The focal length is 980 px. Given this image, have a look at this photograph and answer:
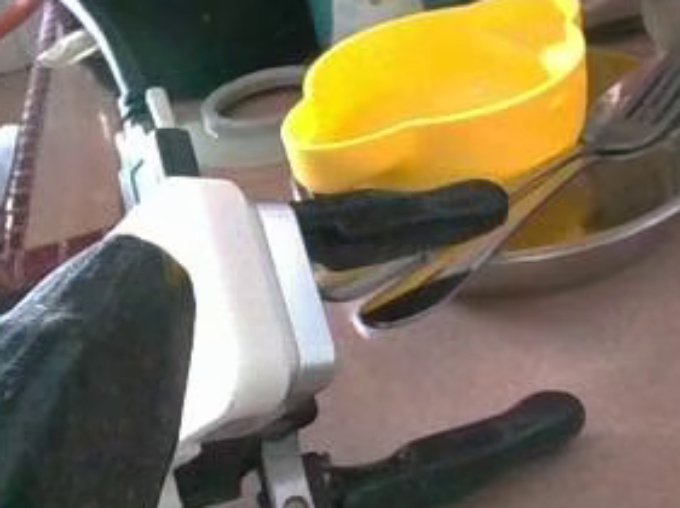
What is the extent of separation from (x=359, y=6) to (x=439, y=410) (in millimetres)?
230

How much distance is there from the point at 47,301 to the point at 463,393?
0.23 metres

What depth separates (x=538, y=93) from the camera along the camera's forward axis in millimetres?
324

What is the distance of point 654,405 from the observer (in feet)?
0.90

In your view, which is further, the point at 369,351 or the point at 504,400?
the point at 369,351

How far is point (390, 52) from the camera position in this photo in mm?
377

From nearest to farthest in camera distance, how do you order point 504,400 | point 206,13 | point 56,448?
point 56,448 → point 504,400 → point 206,13

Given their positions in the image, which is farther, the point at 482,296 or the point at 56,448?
the point at 482,296

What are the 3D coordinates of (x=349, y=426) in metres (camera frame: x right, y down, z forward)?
(0.003, 0.052, 0.296)

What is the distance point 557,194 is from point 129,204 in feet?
0.53

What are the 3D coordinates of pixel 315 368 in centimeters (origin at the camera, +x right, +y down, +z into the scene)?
(-0.4, 2.2, 18.5)

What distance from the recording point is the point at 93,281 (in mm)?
86

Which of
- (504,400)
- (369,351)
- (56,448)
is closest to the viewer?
(56,448)

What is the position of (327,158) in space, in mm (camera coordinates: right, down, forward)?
(-3, -32, 323)

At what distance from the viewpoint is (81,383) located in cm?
7.6

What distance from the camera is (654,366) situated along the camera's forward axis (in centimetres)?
28.6

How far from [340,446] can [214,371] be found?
0.12 metres

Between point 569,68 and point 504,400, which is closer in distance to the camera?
point 504,400

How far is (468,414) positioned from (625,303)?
0.222ft

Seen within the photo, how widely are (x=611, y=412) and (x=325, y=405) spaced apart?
0.09 metres

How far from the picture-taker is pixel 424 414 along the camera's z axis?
0.29m

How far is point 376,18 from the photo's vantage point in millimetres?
455

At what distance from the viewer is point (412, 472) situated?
25.3 cm
